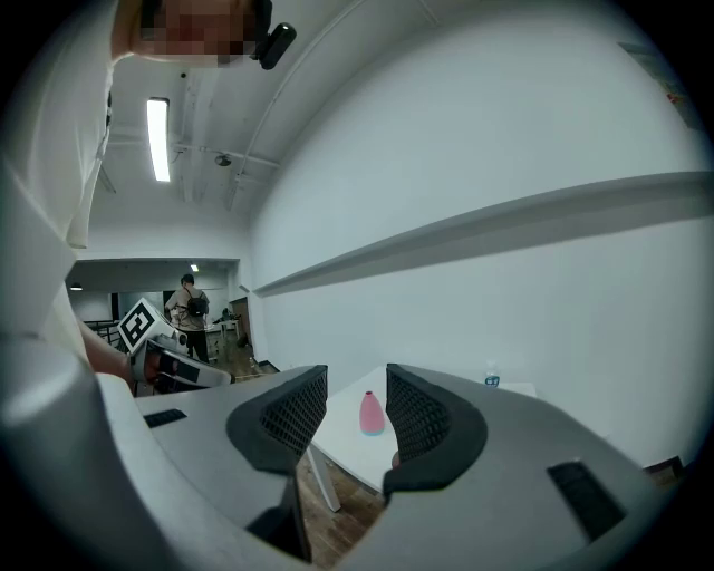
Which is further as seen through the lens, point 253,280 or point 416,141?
point 253,280

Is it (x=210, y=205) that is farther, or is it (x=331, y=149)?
(x=210, y=205)

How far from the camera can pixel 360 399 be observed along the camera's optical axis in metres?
0.662

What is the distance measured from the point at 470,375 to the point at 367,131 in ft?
5.095

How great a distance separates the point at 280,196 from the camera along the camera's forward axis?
74.71 inches

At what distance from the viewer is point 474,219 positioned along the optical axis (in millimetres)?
625

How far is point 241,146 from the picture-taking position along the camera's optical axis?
1.669 meters

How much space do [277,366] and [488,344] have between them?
9.870ft

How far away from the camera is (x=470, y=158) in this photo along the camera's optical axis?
52.9cm

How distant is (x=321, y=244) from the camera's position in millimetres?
1247

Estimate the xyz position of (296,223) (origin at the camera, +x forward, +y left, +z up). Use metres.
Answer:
(1.569, 0.568, 0.584)

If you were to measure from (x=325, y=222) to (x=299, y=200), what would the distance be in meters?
0.574

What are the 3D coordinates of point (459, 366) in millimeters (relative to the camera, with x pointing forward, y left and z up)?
(715, -522, -416)

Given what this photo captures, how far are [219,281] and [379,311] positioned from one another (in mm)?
6096

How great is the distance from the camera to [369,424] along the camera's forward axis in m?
0.449

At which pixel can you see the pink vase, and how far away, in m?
(369, 413), 0.459 m

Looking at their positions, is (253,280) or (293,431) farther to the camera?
(253,280)

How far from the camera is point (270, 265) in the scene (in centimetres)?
212.5
